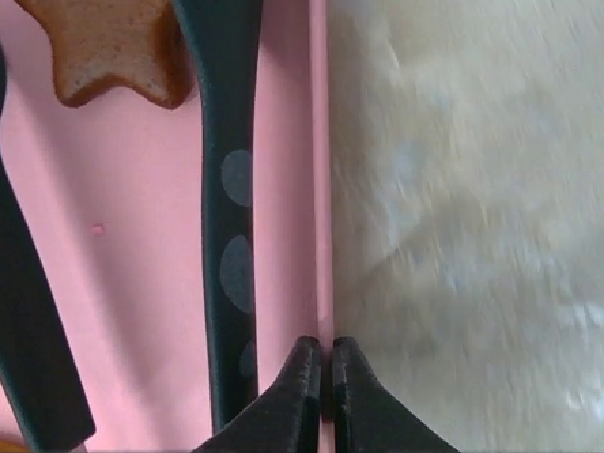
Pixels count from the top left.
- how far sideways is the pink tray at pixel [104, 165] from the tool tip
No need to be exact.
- left: 6 cm
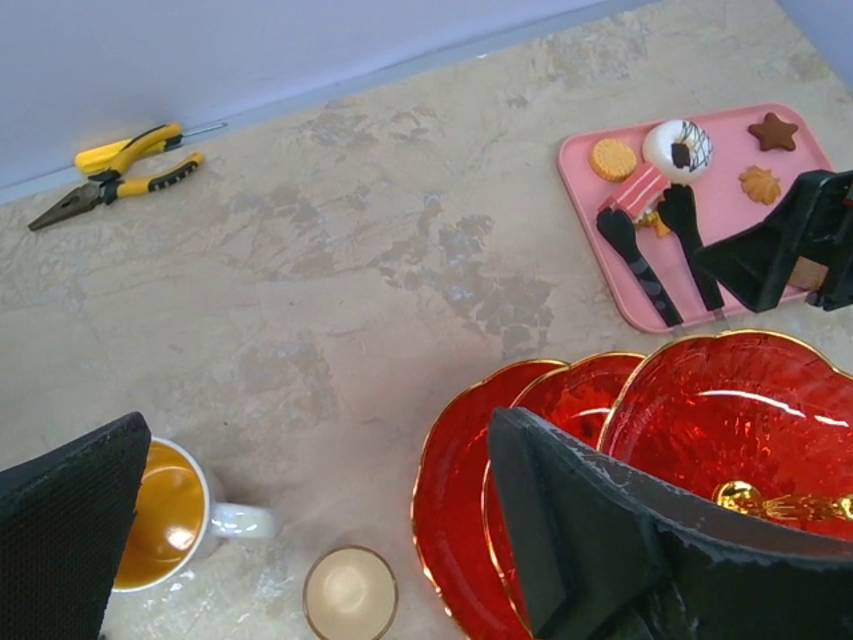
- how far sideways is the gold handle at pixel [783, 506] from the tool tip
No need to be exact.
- right: 18 cm
